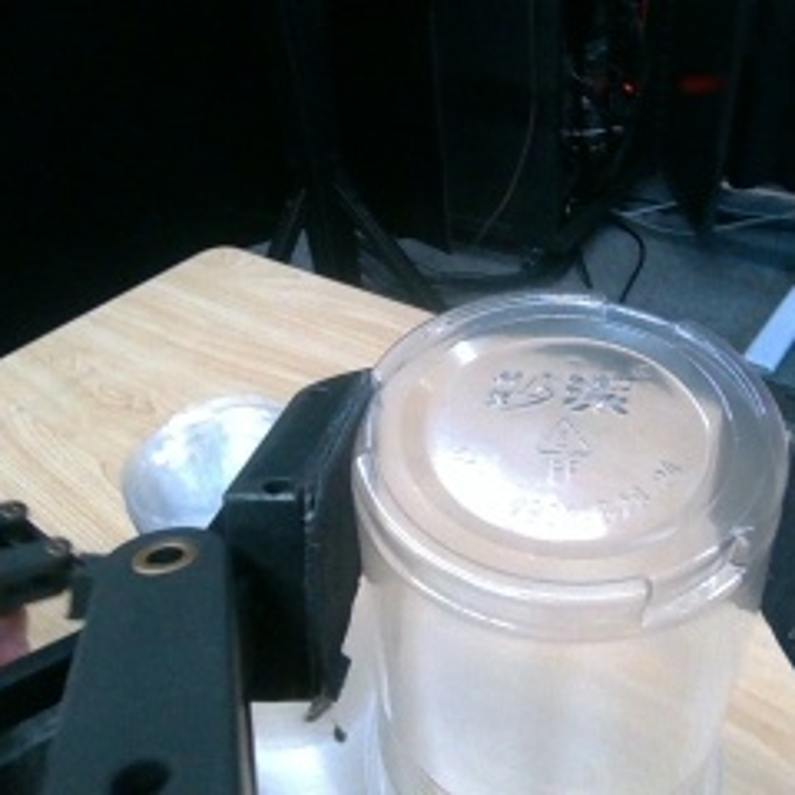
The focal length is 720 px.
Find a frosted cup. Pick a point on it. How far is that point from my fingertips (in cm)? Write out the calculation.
Where the fingertips would meet: pixel (532, 438), depth ≈ 11.2 cm
Frosted cup: pixel (571, 452), depth ≈ 8.3 cm
Forward = object depth − fingertip depth = 8.3 − 11.2 = -2.9 cm
Right of the fingertips ≈ 0.2 cm
Down from the fingertips ≈ 0.0 cm
Total distance = √(forward² + right² + down²) = √((-2.9)² + 0.2² + 0.0²) = 2.9 cm
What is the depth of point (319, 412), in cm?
8.4
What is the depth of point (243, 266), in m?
0.650
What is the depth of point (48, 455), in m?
0.464
